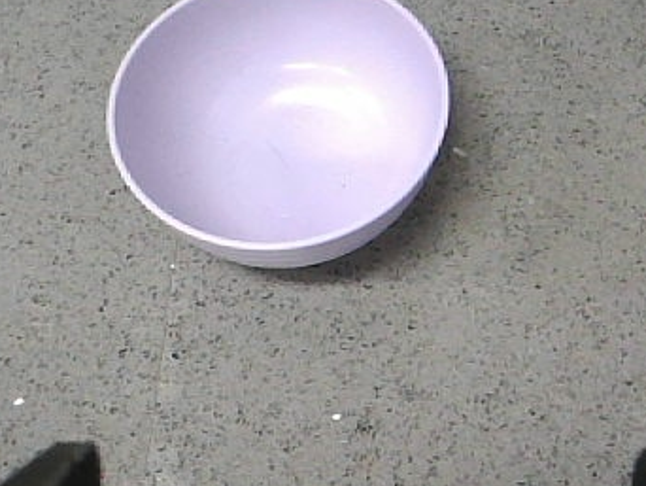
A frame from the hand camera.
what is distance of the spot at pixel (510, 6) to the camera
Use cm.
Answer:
It's 45.7 cm away.
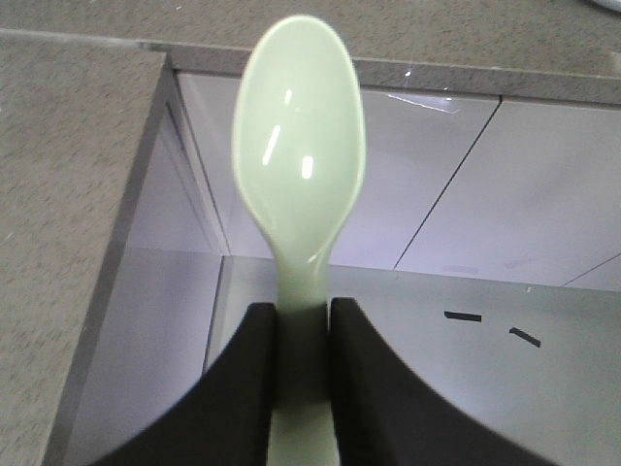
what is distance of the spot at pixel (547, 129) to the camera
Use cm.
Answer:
It's 63.7 cm away.
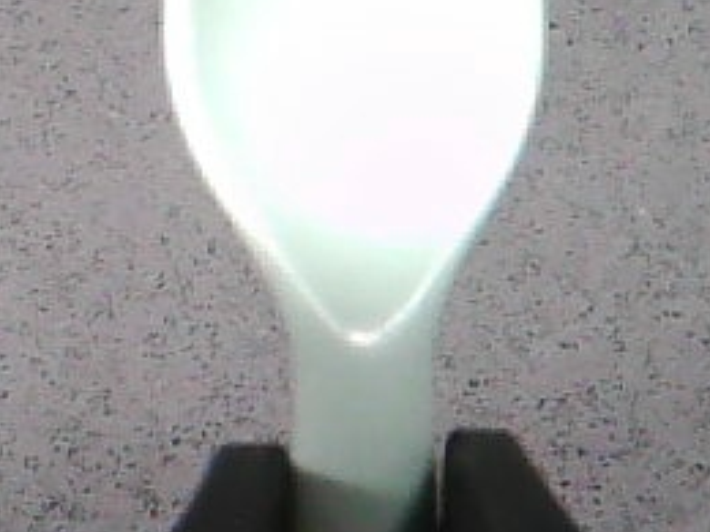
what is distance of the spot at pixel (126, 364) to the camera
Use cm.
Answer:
It's 42.7 cm away.
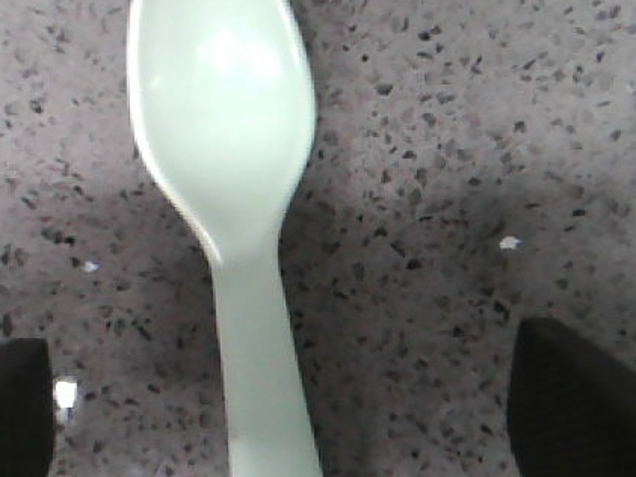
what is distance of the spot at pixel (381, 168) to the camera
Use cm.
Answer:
It's 14.7 cm away.
